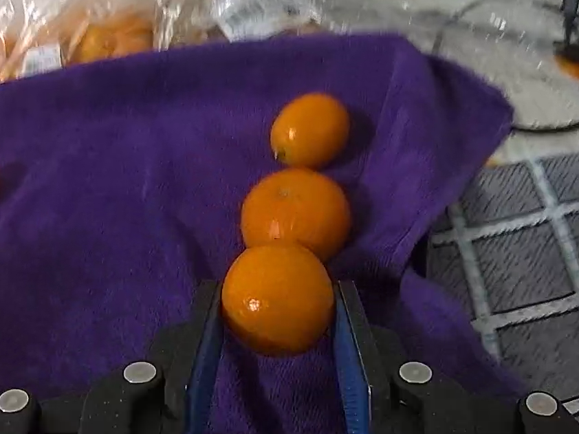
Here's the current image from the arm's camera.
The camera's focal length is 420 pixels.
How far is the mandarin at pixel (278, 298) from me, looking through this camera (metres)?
0.101
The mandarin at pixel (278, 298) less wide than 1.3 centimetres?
No.
